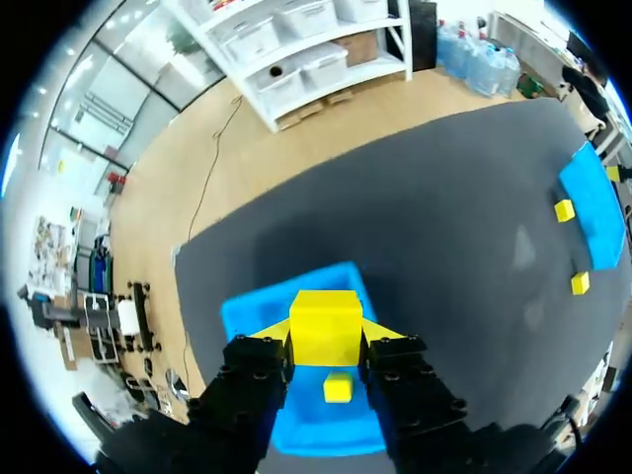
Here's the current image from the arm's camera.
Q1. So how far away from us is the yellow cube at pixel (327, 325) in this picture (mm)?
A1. roughly 89 millimeters

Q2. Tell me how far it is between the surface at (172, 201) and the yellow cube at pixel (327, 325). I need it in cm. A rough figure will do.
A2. roughly 200 centimeters

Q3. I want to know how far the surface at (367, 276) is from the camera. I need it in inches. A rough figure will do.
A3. roughly 10 inches

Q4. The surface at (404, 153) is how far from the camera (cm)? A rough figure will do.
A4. roughly 28 centimeters

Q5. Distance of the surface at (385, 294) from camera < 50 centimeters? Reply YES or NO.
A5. YES

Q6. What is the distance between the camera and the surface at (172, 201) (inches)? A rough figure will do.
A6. roughly 58 inches

